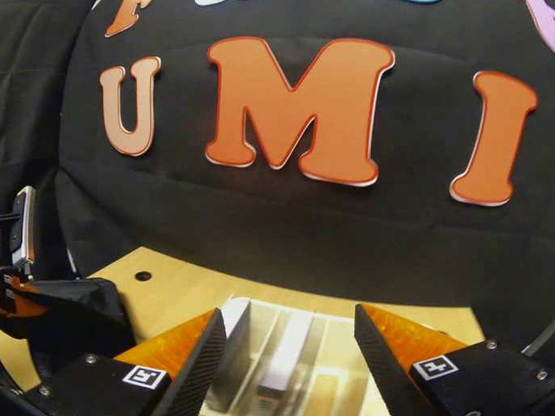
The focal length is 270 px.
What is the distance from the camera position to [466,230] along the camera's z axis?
468 millimetres

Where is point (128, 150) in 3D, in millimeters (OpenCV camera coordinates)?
(-440, -186, 660)

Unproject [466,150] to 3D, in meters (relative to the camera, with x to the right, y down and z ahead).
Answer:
(0.367, -0.123, 0.395)

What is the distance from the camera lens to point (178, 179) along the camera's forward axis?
0.647 meters

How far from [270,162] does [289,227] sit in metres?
0.179

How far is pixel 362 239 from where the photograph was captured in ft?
1.846

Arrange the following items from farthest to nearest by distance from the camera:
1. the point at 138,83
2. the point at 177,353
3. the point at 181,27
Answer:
the point at 138,83 → the point at 181,27 → the point at 177,353

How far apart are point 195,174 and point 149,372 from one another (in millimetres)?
596

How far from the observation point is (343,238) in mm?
577

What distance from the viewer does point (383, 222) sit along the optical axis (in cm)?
52.5

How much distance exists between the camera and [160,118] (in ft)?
1.899

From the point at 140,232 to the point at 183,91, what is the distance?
0.556 meters

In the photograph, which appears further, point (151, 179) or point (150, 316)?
point (151, 179)

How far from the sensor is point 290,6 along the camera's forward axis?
0.387 m

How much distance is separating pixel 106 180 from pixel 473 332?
49.40 inches

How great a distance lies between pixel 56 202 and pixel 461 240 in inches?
57.28

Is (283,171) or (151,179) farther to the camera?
(151,179)

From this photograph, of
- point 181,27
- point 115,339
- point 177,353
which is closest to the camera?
point 177,353

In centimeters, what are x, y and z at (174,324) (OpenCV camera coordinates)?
(-24.0, 31.2, 52.0)

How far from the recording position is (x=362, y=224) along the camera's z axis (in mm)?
544

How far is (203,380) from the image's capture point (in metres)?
0.091

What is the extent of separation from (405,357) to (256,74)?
1.771 feet
